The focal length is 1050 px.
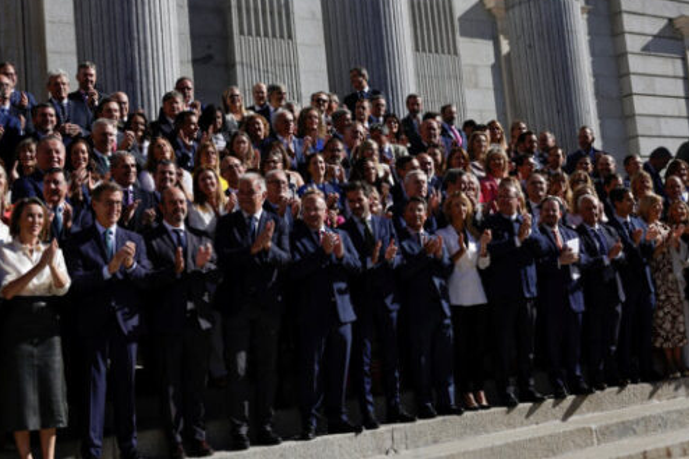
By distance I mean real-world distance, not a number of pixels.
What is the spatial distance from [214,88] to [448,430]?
8.67m

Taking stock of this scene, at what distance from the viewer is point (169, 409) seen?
6534mm

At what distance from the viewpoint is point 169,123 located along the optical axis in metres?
9.22

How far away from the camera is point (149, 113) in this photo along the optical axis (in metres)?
10.5

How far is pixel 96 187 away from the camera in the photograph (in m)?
6.54

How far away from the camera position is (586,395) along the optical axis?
8.58 meters

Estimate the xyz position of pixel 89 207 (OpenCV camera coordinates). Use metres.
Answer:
(-1.66, -0.15, 6.89)

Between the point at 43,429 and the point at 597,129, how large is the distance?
14650 mm

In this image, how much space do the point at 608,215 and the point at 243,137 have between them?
3760mm

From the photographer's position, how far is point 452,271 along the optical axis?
820cm

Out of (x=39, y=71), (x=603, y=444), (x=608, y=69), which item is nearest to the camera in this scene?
(x=603, y=444)

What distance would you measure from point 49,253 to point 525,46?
1034cm

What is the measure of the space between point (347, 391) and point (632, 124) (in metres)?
13.5

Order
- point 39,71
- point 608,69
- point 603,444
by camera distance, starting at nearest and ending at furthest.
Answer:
point 603,444, point 39,71, point 608,69

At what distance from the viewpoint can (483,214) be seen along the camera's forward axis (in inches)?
348

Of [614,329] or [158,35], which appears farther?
[158,35]

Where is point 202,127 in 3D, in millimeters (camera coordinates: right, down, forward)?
(-1282, -923, 9520)

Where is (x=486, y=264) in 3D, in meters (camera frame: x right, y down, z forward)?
(1.10, 0.27, 8.21)

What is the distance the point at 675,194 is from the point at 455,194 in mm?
3163

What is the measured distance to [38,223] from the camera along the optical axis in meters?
6.20

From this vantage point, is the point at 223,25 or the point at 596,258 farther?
the point at 223,25

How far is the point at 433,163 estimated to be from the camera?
31.7 ft
